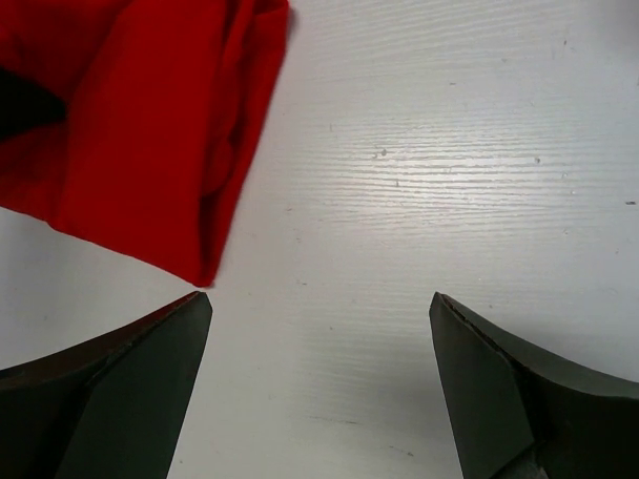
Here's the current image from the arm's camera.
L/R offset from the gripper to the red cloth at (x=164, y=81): left by 12 cm
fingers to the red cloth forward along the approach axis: 20 cm
